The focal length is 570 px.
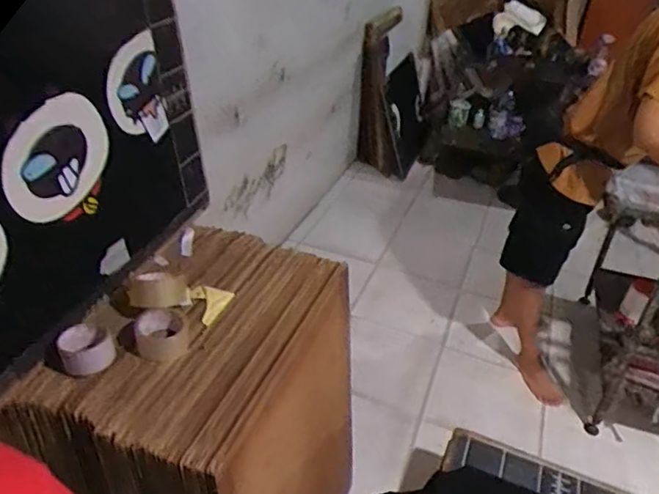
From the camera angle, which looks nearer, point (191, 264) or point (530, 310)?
point (191, 264)

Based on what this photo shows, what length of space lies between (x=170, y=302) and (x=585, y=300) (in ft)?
6.89

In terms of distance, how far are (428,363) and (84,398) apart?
150.8cm

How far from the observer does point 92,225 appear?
3.431 feet

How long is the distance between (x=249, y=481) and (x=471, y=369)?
4.329 ft

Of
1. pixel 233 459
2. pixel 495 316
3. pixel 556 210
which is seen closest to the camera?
pixel 233 459

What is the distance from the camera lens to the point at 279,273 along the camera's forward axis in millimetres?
1246

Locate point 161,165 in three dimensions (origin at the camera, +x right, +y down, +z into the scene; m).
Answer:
(-0.359, -0.174, 1.214)

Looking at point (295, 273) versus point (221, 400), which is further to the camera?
point (295, 273)

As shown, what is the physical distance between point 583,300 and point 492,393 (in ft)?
2.97

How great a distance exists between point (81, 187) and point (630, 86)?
1384 mm

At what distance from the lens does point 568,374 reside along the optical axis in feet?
7.46

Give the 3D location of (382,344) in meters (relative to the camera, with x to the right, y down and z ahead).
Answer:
(0.224, 0.409, 2.393)

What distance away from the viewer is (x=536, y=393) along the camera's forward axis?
212.5 cm

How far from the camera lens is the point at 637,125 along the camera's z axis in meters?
1.48

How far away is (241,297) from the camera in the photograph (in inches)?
45.94

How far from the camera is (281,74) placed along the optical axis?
2.34m

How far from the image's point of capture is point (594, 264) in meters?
2.52

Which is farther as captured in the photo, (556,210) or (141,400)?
(556,210)

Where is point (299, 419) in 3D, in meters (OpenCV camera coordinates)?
(-0.062, 0.351, 1.157)

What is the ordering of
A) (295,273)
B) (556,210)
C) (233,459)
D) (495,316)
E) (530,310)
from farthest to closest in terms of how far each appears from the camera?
(495,316) > (530,310) > (556,210) > (295,273) > (233,459)

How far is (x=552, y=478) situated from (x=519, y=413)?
1.118ft

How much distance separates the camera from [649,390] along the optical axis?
72.84 inches
